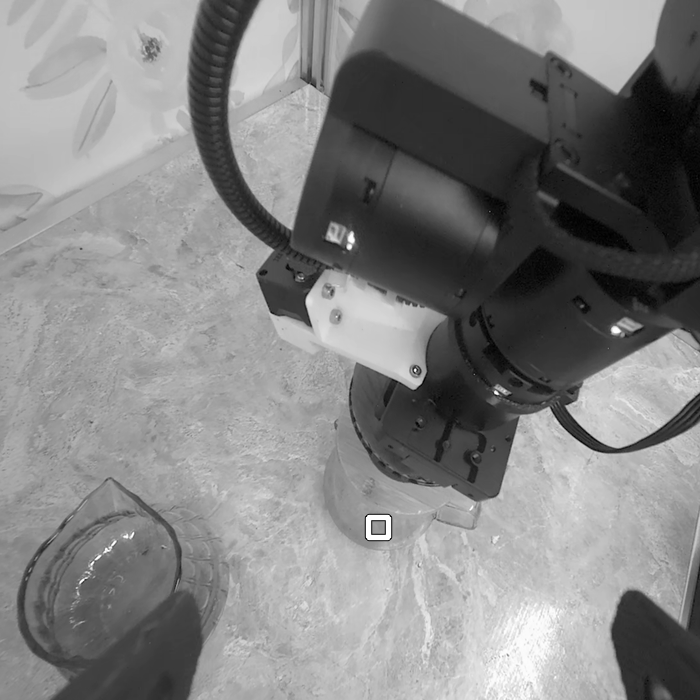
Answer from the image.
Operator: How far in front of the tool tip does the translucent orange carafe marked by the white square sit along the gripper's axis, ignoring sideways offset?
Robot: About 7 inches.
